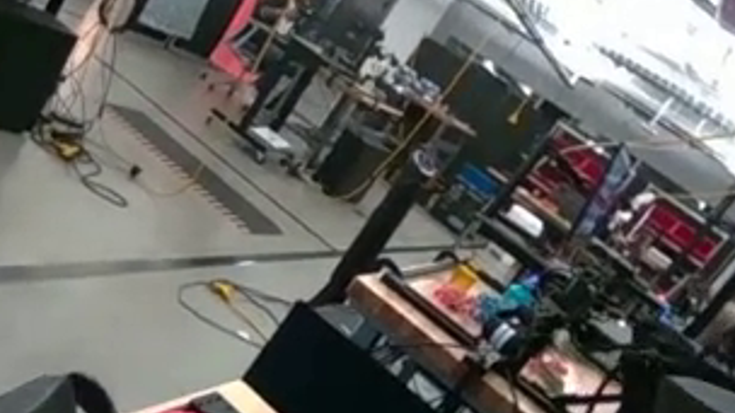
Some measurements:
> The surface at (433, 134) is how far from the camera in feet?
~17.6 ft
> Judge whether the surface at (66, 361) lies more than 3 ft away from the camera.
yes
> For the surface at (88, 175) and the surface at (228, 25), which is farther from the camera?
the surface at (228, 25)
> How distant is the surface at (228, 25) from the surface at (542, 66) in feet?
~7.5 ft
> Looking at this photo, what's the depth of the surface at (354, 150) in feet?
~18.5 ft
> Estimate how far from the lens the surface at (542, 66) is. (in feet)
~17.2 ft
> If I'm looking through this camera, how far away is the surface at (301, 160) in feet?
~19.0 ft
